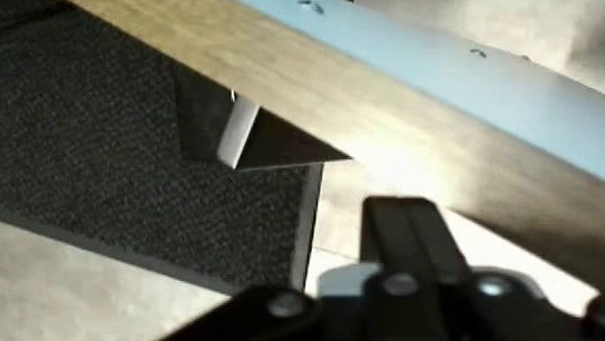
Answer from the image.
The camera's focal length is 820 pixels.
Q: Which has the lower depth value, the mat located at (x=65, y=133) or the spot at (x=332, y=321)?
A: The spot at (x=332, y=321).
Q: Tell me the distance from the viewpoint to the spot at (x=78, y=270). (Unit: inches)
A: About 42.4 inches.
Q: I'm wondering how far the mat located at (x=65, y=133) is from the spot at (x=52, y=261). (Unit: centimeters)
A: About 17.8 centimeters.
